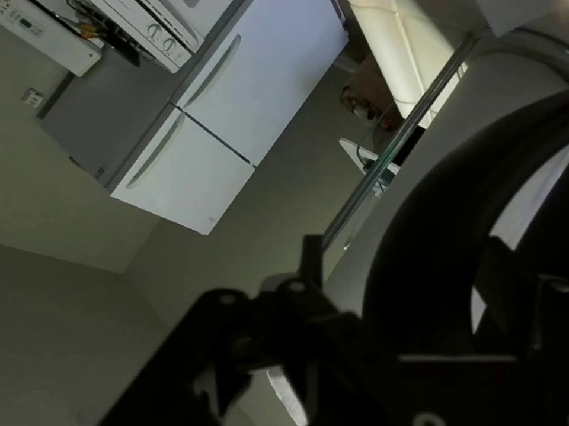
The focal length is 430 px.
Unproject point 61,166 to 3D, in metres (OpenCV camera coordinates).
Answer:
(-1.208, -0.253, 2.477)

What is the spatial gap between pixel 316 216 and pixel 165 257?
1109 millimetres

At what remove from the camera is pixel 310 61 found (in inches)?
93.42

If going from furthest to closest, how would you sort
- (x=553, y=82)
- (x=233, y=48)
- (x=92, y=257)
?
1. (x=92, y=257)
2. (x=233, y=48)
3. (x=553, y=82)

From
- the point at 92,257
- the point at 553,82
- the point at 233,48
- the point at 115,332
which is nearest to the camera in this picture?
the point at 553,82

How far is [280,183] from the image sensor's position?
102.51 inches

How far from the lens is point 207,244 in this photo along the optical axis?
277.3 cm

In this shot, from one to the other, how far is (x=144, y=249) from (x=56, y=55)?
1.377 meters

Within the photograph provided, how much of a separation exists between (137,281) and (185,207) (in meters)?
1.024

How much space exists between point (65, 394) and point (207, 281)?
3.459ft

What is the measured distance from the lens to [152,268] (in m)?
2.958

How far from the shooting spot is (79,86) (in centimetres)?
220.4

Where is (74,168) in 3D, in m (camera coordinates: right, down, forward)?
(-1.163, -0.250, 2.536)

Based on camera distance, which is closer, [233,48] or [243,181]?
[233,48]

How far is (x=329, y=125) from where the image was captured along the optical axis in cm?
253.3

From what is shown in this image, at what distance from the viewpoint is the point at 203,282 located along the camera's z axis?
8.904 ft

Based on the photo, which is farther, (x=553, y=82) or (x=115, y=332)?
(x=115, y=332)

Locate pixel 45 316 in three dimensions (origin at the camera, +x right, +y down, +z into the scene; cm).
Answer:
(-111.9, 49.1, 215.0)

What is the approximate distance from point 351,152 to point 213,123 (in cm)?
67.0

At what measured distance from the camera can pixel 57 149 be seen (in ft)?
7.936

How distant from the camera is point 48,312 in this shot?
86.71 inches

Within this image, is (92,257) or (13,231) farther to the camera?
(92,257)

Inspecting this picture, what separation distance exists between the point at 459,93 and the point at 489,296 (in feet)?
0.703
